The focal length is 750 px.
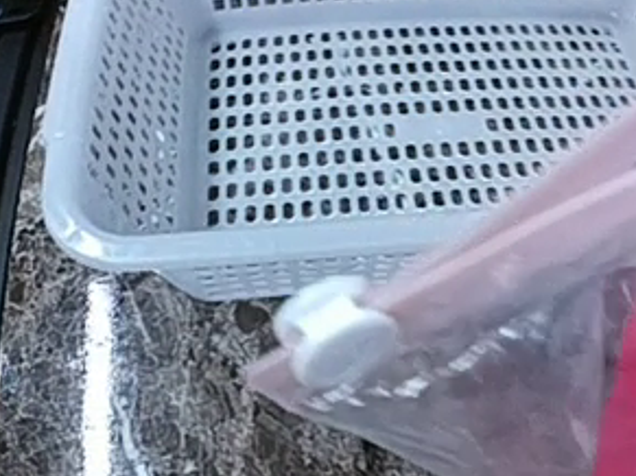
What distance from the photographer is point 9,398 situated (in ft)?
1.096

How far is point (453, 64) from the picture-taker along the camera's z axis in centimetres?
43.3

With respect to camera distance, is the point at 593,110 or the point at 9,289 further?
the point at 593,110

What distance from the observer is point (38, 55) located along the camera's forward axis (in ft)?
1.509

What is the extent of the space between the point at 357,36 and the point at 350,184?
0.119 metres

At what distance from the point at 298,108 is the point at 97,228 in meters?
0.182

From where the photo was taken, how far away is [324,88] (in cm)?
42.4

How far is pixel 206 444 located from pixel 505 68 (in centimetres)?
28.0

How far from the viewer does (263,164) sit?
1.296ft

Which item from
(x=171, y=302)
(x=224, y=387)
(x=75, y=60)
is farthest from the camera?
(x=171, y=302)

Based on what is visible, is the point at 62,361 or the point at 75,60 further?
the point at 62,361

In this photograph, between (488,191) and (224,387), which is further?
(488,191)

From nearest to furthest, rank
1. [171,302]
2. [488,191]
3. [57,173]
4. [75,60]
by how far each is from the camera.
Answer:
1. [57,173]
2. [75,60]
3. [171,302]
4. [488,191]

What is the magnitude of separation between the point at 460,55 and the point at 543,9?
7.3 centimetres

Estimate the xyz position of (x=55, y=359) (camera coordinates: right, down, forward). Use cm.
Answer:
(-12.7, 5.6, 34.5)

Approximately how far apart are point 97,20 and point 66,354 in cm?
15.7

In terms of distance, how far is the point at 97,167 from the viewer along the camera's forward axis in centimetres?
29.2

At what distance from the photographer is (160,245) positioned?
25.1cm

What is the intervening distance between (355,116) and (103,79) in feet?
0.486

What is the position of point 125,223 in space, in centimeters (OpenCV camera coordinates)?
(-8.0, -0.7, 30.5)

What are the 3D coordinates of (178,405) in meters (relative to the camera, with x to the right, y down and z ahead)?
(-0.064, 0.075, 0.330)

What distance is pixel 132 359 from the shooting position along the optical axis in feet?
1.126

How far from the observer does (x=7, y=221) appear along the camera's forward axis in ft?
1.282
